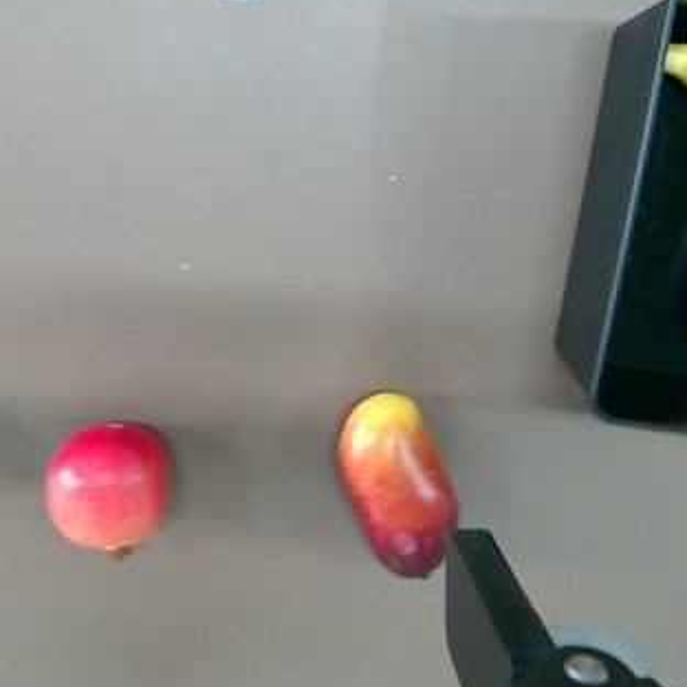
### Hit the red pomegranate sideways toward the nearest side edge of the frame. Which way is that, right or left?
Left.

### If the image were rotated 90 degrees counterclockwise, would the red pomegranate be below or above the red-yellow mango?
Below.

